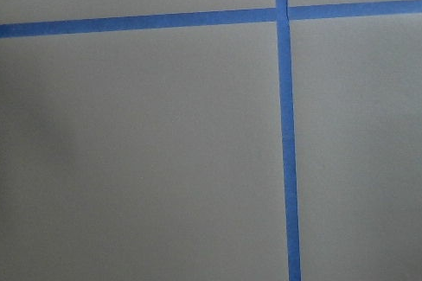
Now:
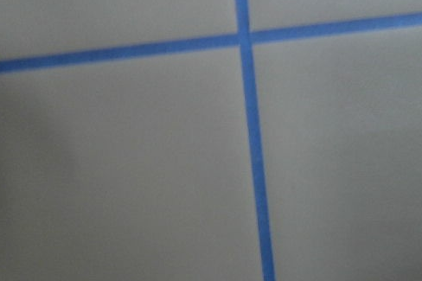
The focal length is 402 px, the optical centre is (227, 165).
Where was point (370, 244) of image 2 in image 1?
[396, 227]
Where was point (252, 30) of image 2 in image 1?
[290, 6]
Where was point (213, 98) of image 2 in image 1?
[248, 73]
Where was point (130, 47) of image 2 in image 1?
[168, 17]
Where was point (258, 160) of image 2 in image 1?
[290, 137]
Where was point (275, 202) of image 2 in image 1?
[304, 180]
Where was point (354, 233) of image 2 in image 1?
[382, 214]
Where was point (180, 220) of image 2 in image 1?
[208, 194]
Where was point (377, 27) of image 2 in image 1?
[415, 9]
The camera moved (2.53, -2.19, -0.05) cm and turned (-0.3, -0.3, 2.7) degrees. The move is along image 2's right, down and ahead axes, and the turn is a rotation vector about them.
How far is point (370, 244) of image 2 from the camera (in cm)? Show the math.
Same point in image 1: (396, 227)
Lens distortion: small
Without the rotation = (396, 227) rotated by (0.3, 0.3, -2.7) degrees = (401, 217)
Parallax in x = 401 - 370 = 31 px
Pixels from centre = 401 - 227 = 174 px
Depth = (focal length * move right - pixels from centre * move ahead) / parallax = (402 * 2.53 - 174 * (-0.05)) / 31 = (1017.06 - (-8.7)) / 31 = 1025.76 / 31 = 33.1 cm
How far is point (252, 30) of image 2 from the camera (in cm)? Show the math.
Same point in image 1: (290, 6)
Lens distortion: small
Without the rotation = (290, 6) rotated by (0.3, 0.3, -2.7) degrees = (285, 1)
Parallax in x = 285 - 252 = 33 px
Pixels from centre = 285 - 227 = 58 px
Depth = (focal length * move right - pixels from centre * move ahead) / parallax = (402 * 2.53 - 58 * (-0.05)) / 33 = (1017.06 - (-2.9)) / 33 = 1019.96 / 33 = 30.9 cm
